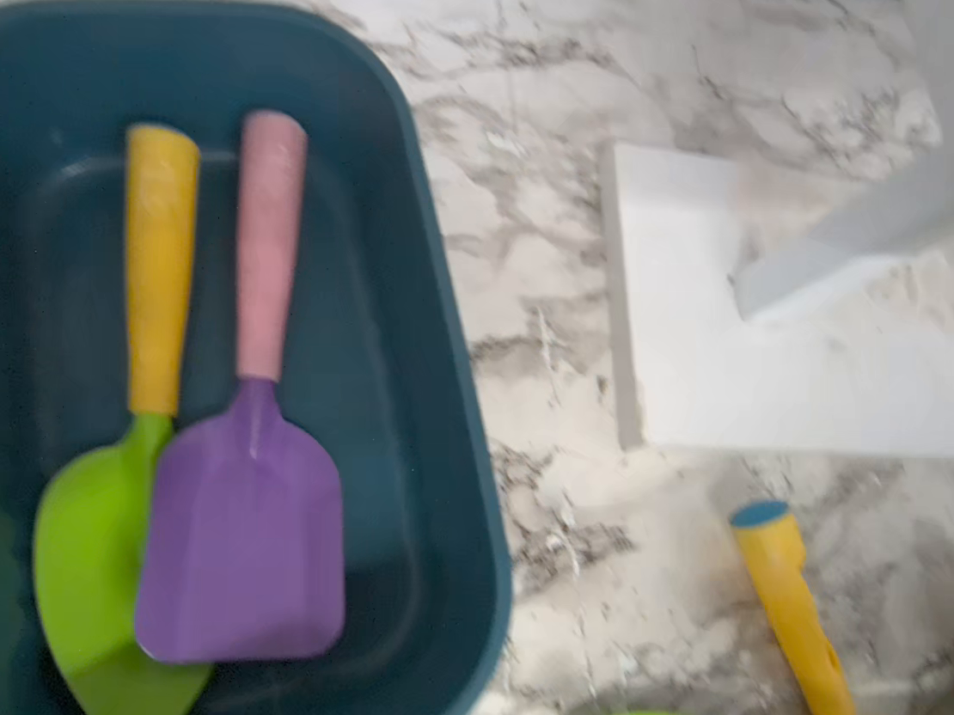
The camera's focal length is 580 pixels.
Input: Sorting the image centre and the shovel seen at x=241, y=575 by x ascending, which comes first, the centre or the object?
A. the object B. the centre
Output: A
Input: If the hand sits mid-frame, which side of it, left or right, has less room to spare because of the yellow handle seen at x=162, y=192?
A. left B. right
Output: A
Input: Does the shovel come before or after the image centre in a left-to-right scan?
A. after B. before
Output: B
